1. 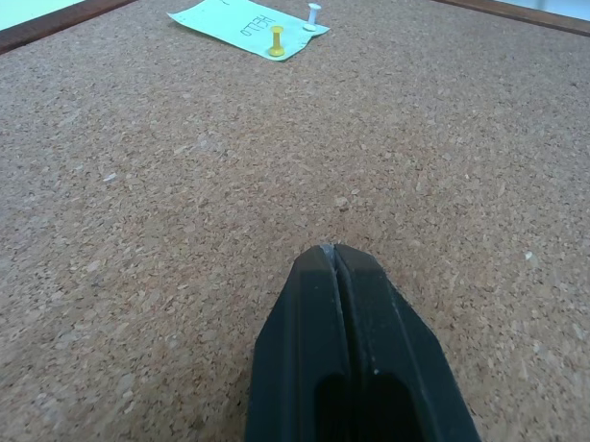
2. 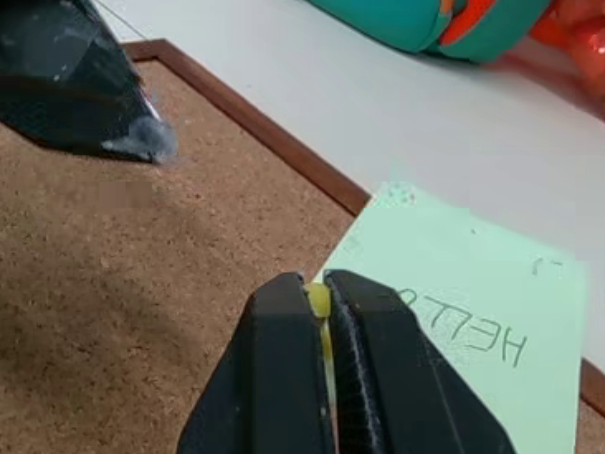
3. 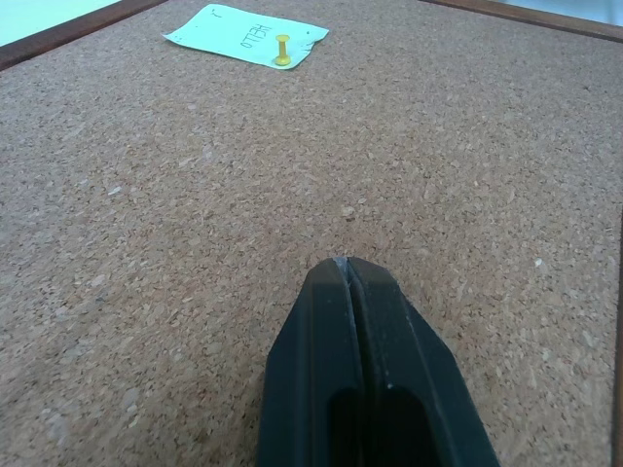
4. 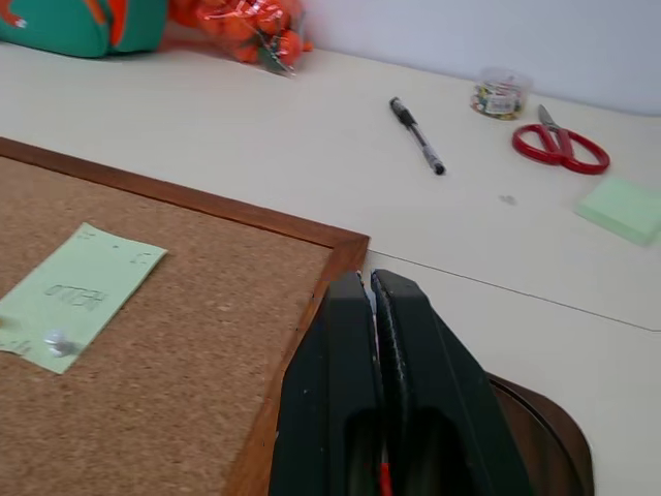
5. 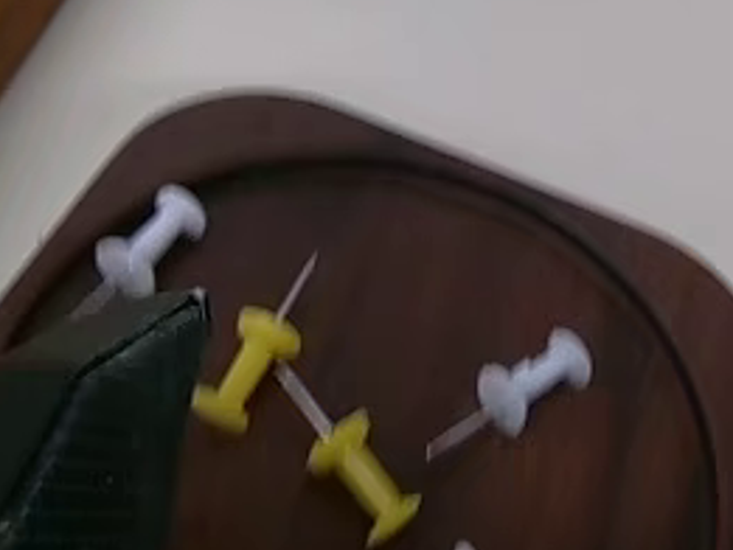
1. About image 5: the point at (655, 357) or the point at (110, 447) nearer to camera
The point at (110, 447)
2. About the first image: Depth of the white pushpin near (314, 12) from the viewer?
20.8 centimetres
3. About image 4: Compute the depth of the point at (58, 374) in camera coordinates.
16.1 centimetres
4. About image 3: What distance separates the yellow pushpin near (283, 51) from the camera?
18.8 centimetres
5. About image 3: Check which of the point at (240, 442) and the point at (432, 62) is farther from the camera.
The point at (432, 62)
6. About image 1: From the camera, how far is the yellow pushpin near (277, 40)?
18.7 centimetres
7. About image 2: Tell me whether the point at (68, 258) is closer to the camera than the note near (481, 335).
Nope
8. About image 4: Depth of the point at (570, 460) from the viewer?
15.8 centimetres
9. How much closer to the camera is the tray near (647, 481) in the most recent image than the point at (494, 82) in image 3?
3.9 centimetres
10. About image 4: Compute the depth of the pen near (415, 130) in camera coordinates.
39.0 centimetres
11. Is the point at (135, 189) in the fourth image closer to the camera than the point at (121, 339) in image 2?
Nope
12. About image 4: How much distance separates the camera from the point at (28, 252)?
21.0 centimetres
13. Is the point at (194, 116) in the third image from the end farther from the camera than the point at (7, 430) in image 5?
Yep
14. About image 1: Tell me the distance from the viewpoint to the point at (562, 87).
17.6 centimetres
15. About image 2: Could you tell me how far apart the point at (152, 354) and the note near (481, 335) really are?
9.5 centimetres
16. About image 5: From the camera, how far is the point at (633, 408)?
14.6 centimetres
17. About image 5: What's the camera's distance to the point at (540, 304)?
15.3 centimetres
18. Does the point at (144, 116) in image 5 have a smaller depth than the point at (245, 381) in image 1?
Nope
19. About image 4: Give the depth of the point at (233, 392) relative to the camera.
16.4 centimetres
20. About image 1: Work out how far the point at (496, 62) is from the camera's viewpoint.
19.0 centimetres
